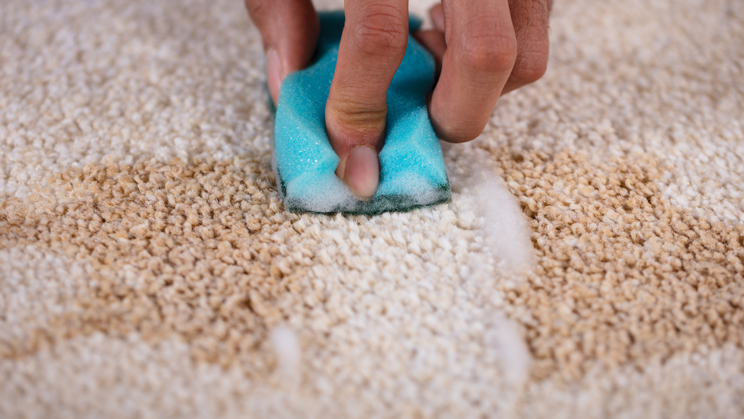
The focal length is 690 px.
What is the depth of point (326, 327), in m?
0.204
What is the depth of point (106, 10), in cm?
33.2
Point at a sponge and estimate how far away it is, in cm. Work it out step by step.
Location: (397, 152)
Edge pixels: (279, 98), (448, 180)
Size in the image = sqrt((448 - 279)^2 + (180 - 98)^2) = 188 px
True size: about 6.3 cm
Depth = focal length * true size / size in the image = 690 * 6.3 / 188 = 23.1 cm
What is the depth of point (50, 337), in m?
0.198
